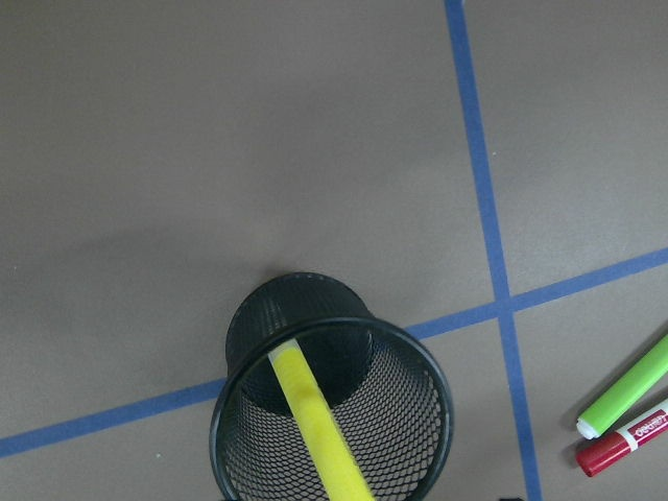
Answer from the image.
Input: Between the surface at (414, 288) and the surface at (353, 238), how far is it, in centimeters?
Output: Estimated: 4.7 cm.
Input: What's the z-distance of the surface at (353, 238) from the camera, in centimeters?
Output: Maybe 26.6 cm.
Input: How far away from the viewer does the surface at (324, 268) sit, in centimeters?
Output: Roughly 26.5 cm.
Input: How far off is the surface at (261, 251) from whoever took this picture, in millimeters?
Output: 257 mm from the camera.
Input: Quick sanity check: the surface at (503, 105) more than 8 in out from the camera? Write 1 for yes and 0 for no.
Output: 1
